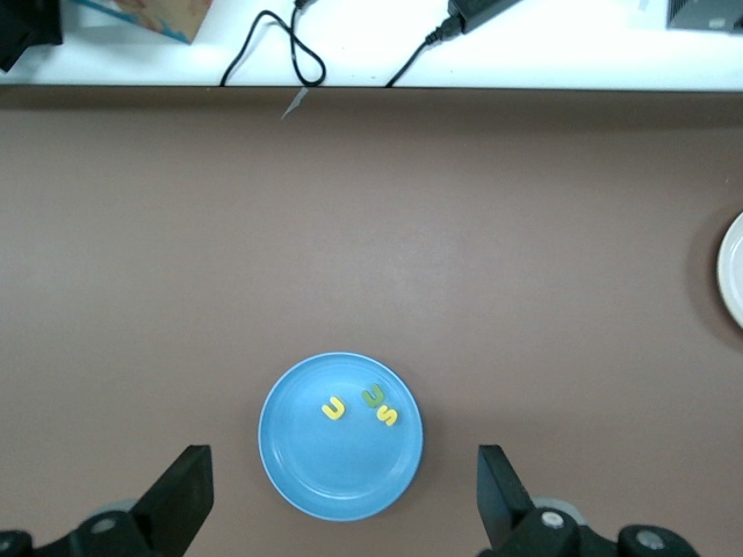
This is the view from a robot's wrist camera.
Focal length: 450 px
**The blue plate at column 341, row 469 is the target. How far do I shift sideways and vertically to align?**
Left by 1.2 inches, down by 7.8 inches.

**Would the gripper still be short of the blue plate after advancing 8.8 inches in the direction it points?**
Yes.

